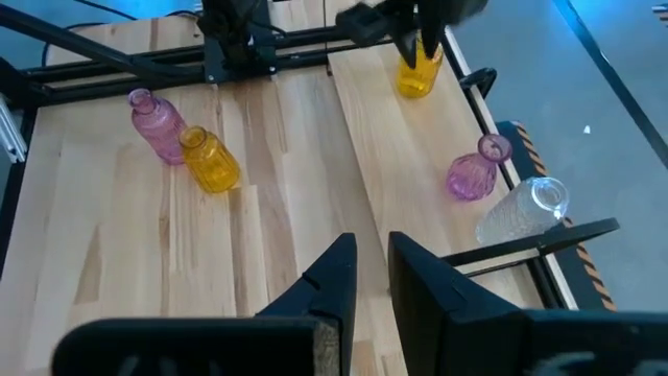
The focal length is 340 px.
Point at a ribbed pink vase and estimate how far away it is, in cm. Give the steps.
Position in the image: (159, 121)
Endpoints: (144, 138), (176, 110)
Apparent span = sqrt((176 - 144)^2 + (138 - 110)^2) = 43 px
Real span: about 6.0 cm
Distance from the camera = focal length * real span / apparent span = 340 * 6.0 / 43 = 47.4 cm
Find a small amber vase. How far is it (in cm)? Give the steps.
Position in the image: (212, 163)
Endpoints: (190, 171), (223, 146)
Apparent span = sqrt((223 - 190)^2 + (171 - 146)^2) = 41 px
Real span: about 5.6 cm
Distance from the camera = focal length * real span / apparent span = 340 * 5.6 / 41 = 46.4 cm
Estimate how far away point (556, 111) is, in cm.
164.8
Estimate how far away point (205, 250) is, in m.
0.48
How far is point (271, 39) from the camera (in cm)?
62.1
